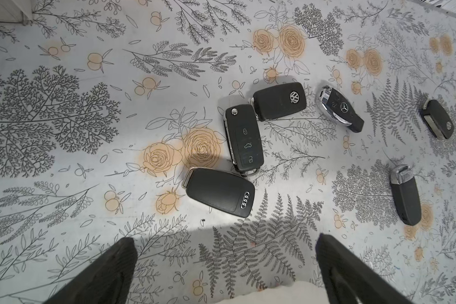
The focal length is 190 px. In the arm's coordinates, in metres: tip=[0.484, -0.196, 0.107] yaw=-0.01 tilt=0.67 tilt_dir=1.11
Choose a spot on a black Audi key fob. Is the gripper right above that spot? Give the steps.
Black Audi key fob: pixel (218, 188)
Spot straight below the gripper: (189, 203)
Gap right in the picture ≈ 0.023 m
Gap up in the picture ≈ 0.015 m
Picture right, in the arm's axes = (cos(yaw), sin(yaw)) = (cos(-0.01), sin(-0.01)) = (1.000, -0.010)
Picture up, in the arm's axes = (-sin(yaw), cos(yaw)) = (0.010, 1.000)
Move = gap right × picture right + gap up × picture up = 0.023 × (1.000, -0.010) + 0.015 × (0.010, 1.000) = (0.023, 0.015) m
Target = tip + move = (0.484, -0.196) + (0.023, 0.015) = (0.507, -0.181) m
Length of the move = √(0.023² + 0.015²) = 0.027 m
Lined up (within 0.02 m)? 0.027 ≥ 0.02, so no
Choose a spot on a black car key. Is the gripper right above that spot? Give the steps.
Black car key: pixel (277, 101)
Spot straight below the gripper: (189, 203)
Gap right in the picture ≈ 0.089 m
Gap up in the picture ≈ 0.099 m
Picture right, in the arm's axes = (cos(yaw), sin(yaw)) = (cos(-0.01), sin(-0.01)) = (1.000, -0.010)
Picture up, in the arm's axes = (-sin(yaw), cos(yaw)) = (0.010, 1.000)
Move = gap right × picture right + gap up × picture up = 0.089 × (1.000, -0.010) + 0.099 × (0.010, 1.000) = (0.090, 0.098) m
Target = tip + move = (0.484, -0.196) + (0.090, 0.098) = (0.574, -0.098) m
Length of the move = √(0.090² + 0.098²) = 0.133 m
Lined up (within 0.02 m)? 0.133 ≥ 0.02, so no
